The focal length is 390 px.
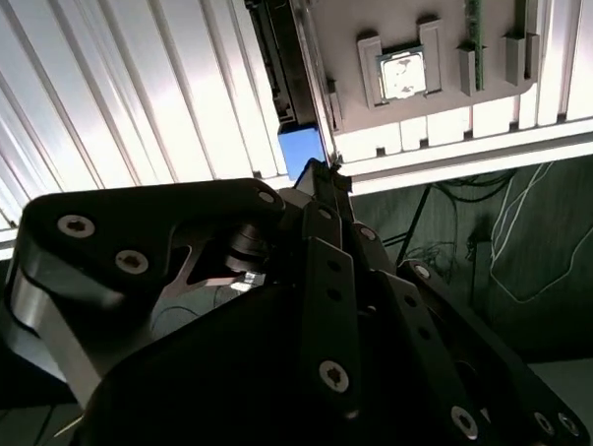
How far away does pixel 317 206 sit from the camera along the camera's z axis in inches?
4.94

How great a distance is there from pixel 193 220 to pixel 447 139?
1.040ft

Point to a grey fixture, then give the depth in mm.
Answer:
(400,14), 294 mm

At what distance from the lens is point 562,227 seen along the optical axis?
137.1 centimetres

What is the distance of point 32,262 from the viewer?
69 millimetres

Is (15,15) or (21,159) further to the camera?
(21,159)

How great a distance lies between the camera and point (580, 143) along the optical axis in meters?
0.347

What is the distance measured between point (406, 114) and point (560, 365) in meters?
1.881

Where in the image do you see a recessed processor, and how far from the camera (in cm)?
(401, 75), 30.6 cm

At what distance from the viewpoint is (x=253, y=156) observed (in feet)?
1.216

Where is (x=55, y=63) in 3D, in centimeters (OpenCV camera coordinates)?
(-20.7, -13.7, 33.2)

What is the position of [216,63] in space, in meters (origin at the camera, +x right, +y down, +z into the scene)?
(-0.067, -0.135, 0.326)

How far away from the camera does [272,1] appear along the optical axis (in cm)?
16.5

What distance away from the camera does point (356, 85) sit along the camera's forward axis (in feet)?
1.055

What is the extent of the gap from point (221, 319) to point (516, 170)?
1408 millimetres

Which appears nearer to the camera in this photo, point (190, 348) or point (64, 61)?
point (190, 348)

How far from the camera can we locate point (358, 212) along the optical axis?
1.357 m

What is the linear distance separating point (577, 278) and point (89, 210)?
1.817m

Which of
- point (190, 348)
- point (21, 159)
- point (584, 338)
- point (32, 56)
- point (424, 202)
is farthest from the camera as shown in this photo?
point (584, 338)
